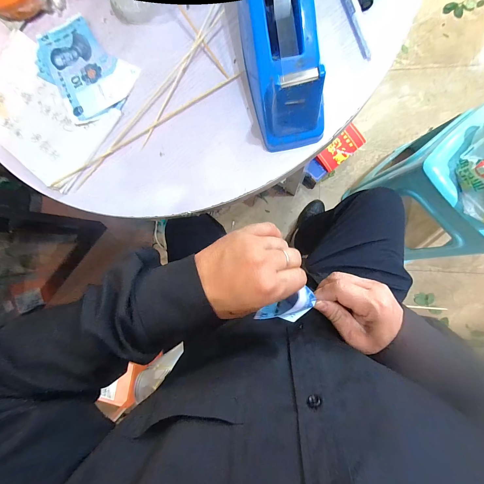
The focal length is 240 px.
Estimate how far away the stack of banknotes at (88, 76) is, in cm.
33.4
